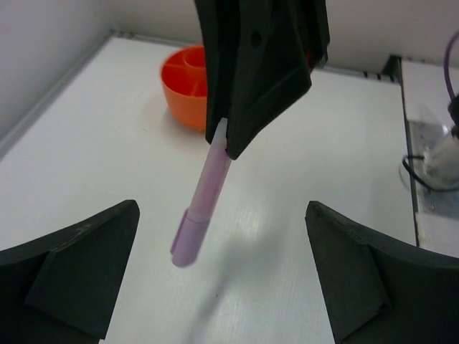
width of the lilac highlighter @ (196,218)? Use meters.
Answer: That'd be about 0.017 m.
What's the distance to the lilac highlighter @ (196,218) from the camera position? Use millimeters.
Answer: Estimated at 198 mm.
